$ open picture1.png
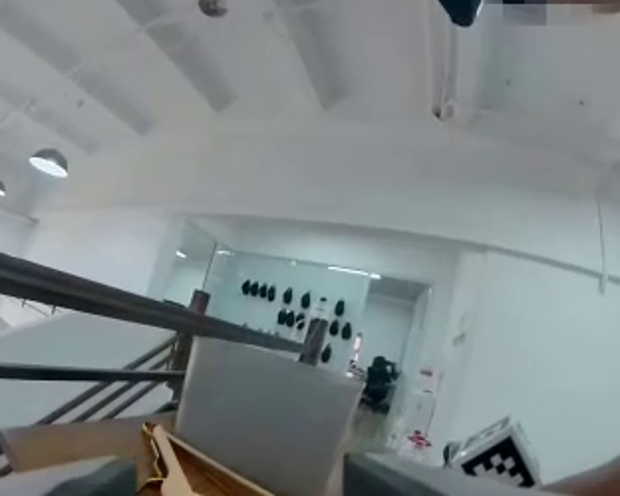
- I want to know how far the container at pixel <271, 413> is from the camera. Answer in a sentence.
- The depth is 1.5 feet.
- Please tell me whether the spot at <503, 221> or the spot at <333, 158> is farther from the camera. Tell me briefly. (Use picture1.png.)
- The spot at <333, 158>.
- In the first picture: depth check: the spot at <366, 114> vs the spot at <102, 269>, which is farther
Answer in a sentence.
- I think the spot at <102, 269>.
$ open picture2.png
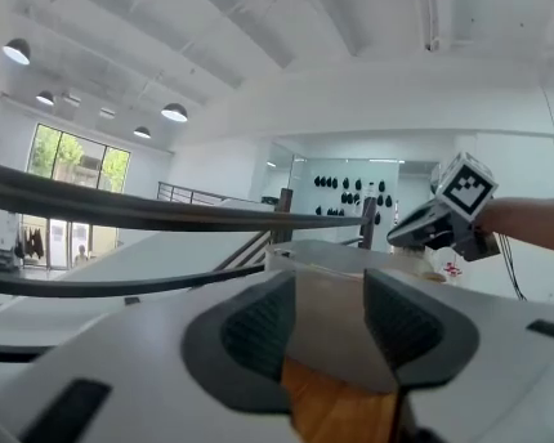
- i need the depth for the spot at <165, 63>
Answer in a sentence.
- Its depth is about 10.8 feet.
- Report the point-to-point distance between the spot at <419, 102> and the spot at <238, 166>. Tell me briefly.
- Best guess: 11.4 feet.
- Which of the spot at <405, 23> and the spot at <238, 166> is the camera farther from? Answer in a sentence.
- The spot at <238, 166> is further away.
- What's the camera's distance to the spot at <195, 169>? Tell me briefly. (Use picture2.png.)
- Roughly 17.3 feet.
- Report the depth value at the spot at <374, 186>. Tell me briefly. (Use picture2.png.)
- Approximately 12.7 feet.
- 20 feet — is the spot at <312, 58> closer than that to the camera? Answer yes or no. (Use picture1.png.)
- Yes.
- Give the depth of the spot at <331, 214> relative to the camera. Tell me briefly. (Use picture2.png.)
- Close to 15.0 feet.
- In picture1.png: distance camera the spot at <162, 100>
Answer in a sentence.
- It's roughly 12.2 feet from the lens.
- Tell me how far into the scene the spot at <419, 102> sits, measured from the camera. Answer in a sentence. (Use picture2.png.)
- I'd estimate 5.3 feet.
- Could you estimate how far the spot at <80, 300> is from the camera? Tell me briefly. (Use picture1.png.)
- Roughly 1.8 feet from the viewpoint.
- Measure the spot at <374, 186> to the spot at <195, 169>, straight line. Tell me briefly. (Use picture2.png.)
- Straight line: 15.4 feet.
